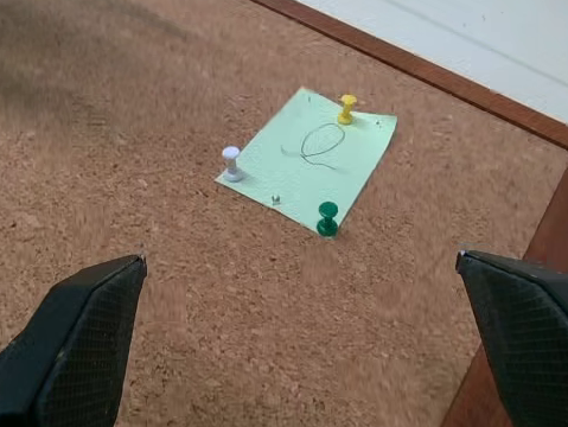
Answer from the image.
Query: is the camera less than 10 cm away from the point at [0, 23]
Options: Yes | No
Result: No
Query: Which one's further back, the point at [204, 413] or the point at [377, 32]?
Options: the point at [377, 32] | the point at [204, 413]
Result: the point at [377, 32]
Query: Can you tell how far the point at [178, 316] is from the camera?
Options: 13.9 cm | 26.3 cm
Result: 13.9 cm
